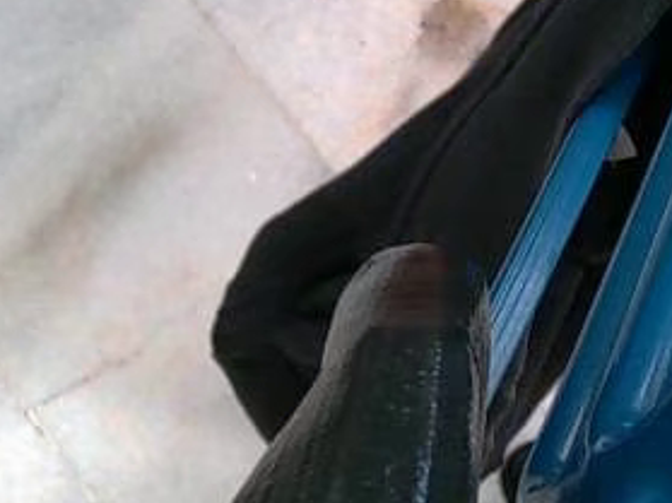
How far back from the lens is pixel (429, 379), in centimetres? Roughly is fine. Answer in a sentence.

Measured from the camera, pixel (429, 379) is 7 cm away.

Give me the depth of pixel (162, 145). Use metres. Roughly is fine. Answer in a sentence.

The camera is separated from pixel (162, 145) by 0.87 m.

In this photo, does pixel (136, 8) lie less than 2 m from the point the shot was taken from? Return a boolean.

true

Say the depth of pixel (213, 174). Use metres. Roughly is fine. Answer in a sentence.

Pixel (213, 174) lies at roughly 0.87 m from the camera.

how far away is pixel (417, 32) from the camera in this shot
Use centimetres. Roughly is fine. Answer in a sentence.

Pixel (417, 32) sits 97 cm from the camera.

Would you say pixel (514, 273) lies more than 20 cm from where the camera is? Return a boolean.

false

